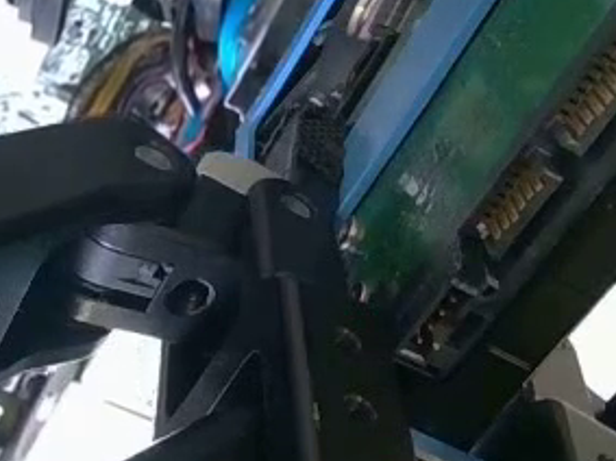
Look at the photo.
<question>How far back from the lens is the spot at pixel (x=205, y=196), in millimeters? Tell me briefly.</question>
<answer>The depth of the spot at pixel (x=205, y=196) is 111 millimeters.</answer>
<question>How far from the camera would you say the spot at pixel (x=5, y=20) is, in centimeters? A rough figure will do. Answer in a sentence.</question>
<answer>The spot at pixel (x=5, y=20) lies at roughly 35 centimeters from the camera.</answer>
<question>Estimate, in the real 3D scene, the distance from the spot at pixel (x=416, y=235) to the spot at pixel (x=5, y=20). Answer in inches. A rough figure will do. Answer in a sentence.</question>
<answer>As the crow flies, the spot at pixel (x=416, y=235) to the spot at pixel (x=5, y=20) is 11 inches.</answer>
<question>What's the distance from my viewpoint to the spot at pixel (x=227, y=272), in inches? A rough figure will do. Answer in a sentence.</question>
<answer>The spot at pixel (x=227, y=272) has a depth from the camera of 4 inches.</answer>
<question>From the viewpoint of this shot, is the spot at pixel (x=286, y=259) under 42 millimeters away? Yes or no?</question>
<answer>No.</answer>
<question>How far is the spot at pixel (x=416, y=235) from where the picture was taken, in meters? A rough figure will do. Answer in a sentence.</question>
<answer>The camera sees the spot at pixel (x=416, y=235) at a depth of 0.11 meters.</answer>
